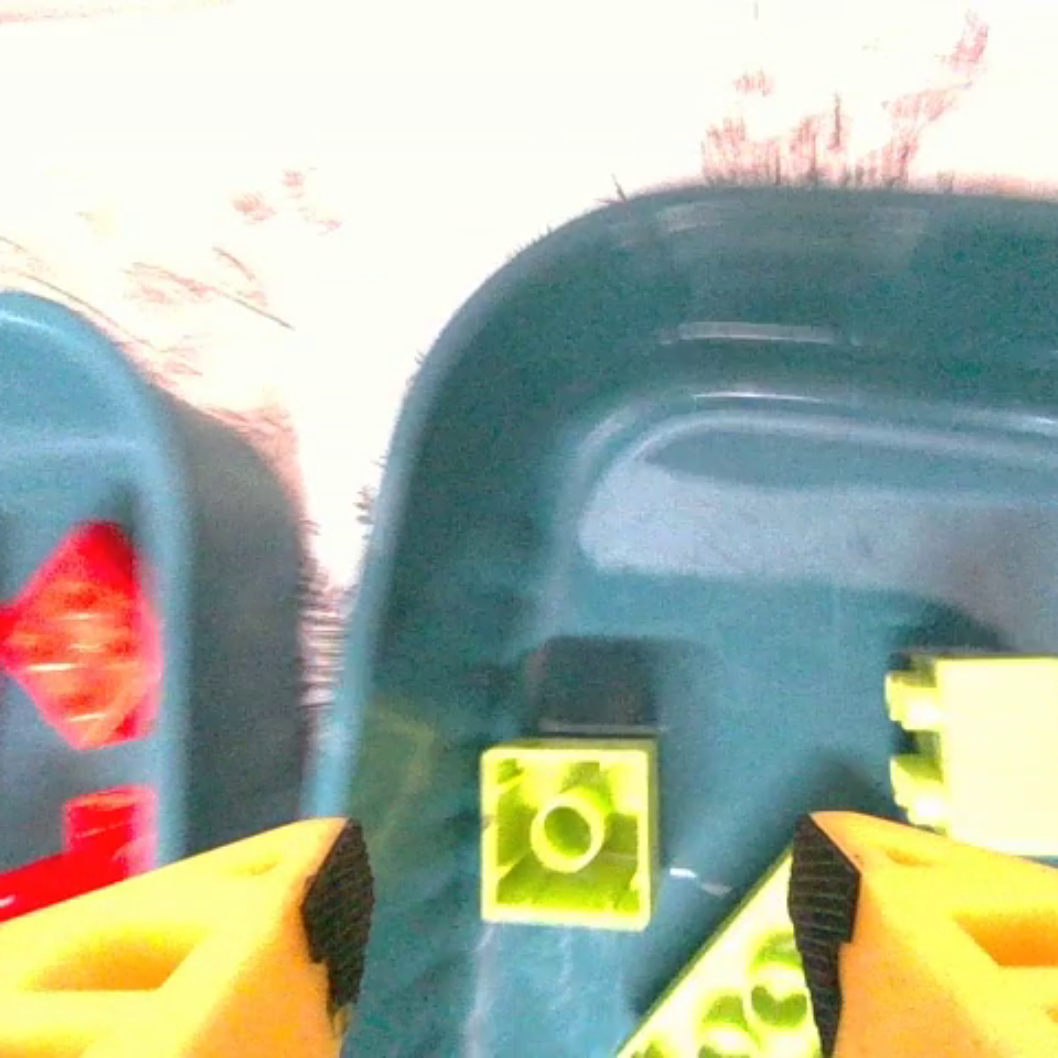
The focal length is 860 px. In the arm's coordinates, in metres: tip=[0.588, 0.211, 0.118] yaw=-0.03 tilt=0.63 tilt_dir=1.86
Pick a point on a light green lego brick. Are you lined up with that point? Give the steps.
Light green lego brick: pixel (565, 829)
Spot straight below the gripper: (676, 762)
Gap right in the image ≈ -0.022 m
Gap up in the image ≈ -0.012 m
Image right, in the arm's axes = (cos(yaw), sin(yaw)) = (cos(-0.03), sin(-0.03)) = (1.000, -0.030)
Image up, in the arm's axes = (-sin(yaw), cos(yaw)) = (0.030, 1.000)
Move = gap right × image right + gap up × image up = -0.022 × (1.000, -0.030) + (-0.012) × (0.030, 1.000) = (-0.022, -0.011) m
Target = tip + move = (0.588, 0.211) + (-0.022, -0.011) = (0.566, 0.200) m
Length of the move = √((-0.022)² + (-0.011)²) = 0.025 m
Lined up (within 0.02 m)? 0.025 ≥ 0.02, so no
